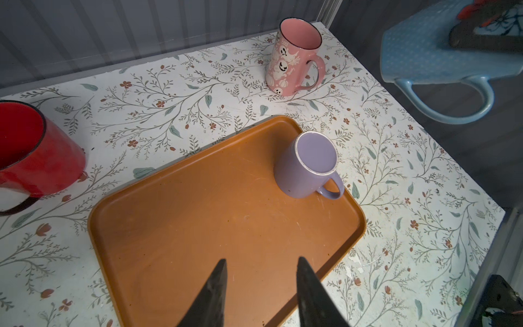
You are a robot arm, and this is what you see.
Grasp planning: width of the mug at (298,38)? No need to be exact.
about 0.11 metres
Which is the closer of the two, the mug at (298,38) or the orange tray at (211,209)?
the orange tray
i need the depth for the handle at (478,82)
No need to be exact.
about 0.17 metres
